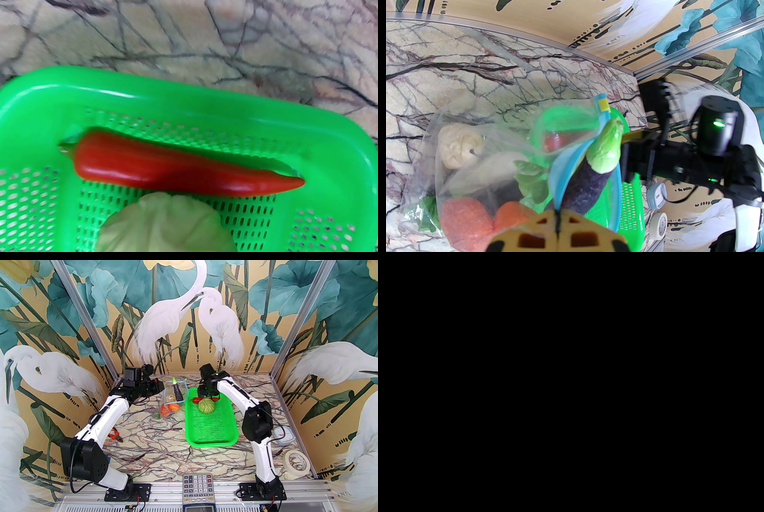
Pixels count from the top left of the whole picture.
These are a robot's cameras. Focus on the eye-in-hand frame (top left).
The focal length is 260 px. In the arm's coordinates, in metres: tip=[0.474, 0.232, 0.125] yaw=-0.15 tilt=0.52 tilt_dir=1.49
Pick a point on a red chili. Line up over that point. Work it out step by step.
Red chili: at (170, 172)
Spot straight below the gripper: (169, 206)
Gap right in the picture ~ 0.000 m
Gap up in the picture ~ 0.016 m
Picture right, in the arm's axes = (cos(yaw), sin(yaw)) = (cos(-0.15), sin(-0.15)) = (0.989, -0.149)
Picture up, in the arm's axes = (-sin(yaw), cos(yaw)) = (0.149, 0.989)
Move = gap right * picture right + gap up * picture up = 0.000 * (0.989, -0.149) + 0.016 * (0.149, 0.989) = (0.002, 0.016) m
Target = tip + move = (0.474, 0.232) + (0.002, 0.016) = (0.476, 0.248) m
Length of the move = sqrt(0.002**2 + 0.016**2) = 0.016 m
Lined up before the move (within 0.02 m)? 0.016 < 0.02, so yes
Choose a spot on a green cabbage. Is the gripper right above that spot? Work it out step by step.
Green cabbage: at (163, 248)
Spot straight below the gripper: (169, 206)
Gap right in the picture ~ -0.003 m
Gap up in the picture ~ -0.020 m
Picture right, in the arm's axes = (cos(yaw), sin(yaw)) = (cos(-0.15), sin(-0.15)) = (0.989, -0.149)
Picture up, in the arm's axes = (-sin(yaw), cos(yaw)) = (0.149, 0.989)
Move = gap right * picture right + gap up * picture up = -0.003 * (0.989, -0.149) + (-0.020) * (0.149, 0.989) = (-0.006, -0.019) m
Target = tip + move = (0.474, 0.232) + (-0.006, -0.019) = (0.468, 0.213) m
Length of the move = sqrt((-0.006)**2 + (-0.019)**2) = 0.01992 m
Lined up (within 0.02 m)? 0.01992 < 0.02, so yes
